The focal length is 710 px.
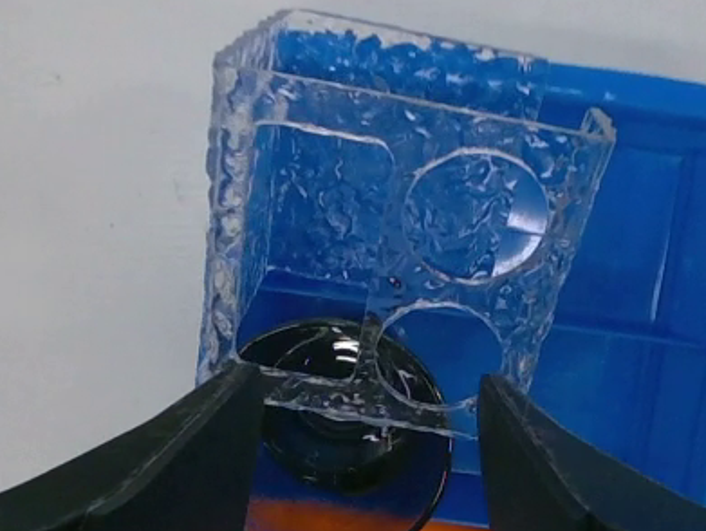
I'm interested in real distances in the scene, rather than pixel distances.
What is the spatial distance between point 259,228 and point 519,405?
0.434 ft

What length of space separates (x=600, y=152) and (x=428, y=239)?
48 millimetres

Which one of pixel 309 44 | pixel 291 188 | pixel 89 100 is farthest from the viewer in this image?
pixel 89 100

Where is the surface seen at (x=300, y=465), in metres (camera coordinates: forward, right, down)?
(0.255, -0.019, 0.072)

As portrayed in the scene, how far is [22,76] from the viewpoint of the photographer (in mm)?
344

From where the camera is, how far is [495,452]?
115 millimetres

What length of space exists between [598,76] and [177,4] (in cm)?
19.8

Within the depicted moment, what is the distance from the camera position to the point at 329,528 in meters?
0.240

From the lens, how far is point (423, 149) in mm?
175

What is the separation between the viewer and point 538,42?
326mm

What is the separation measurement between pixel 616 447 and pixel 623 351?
1.79 inches

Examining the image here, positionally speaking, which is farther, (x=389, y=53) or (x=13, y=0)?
(x=13, y=0)

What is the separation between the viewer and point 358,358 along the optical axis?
21.0cm

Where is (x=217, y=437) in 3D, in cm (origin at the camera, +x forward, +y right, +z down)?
(11.4, -2.2, 2.8)

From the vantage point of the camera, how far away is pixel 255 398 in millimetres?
145

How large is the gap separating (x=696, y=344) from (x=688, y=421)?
3.1 cm

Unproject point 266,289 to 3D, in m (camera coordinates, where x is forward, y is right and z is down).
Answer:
(0.276, -0.033, 0.010)

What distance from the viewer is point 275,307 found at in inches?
10.89

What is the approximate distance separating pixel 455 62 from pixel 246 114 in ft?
0.317

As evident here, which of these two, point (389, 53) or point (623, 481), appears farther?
point (389, 53)

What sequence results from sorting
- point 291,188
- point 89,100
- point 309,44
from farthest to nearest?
point 89,100
point 291,188
point 309,44

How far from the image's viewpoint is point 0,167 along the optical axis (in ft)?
1.138

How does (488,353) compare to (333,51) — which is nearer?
(488,353)
